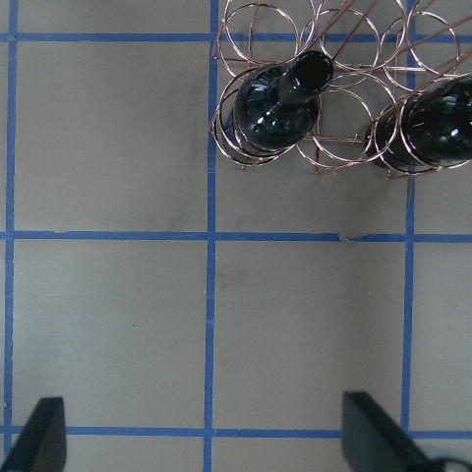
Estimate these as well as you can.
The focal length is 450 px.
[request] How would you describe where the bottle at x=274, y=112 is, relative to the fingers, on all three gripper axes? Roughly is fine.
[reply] 73 millimeters to the right, 137 millimeters up, 213 millimeters forward
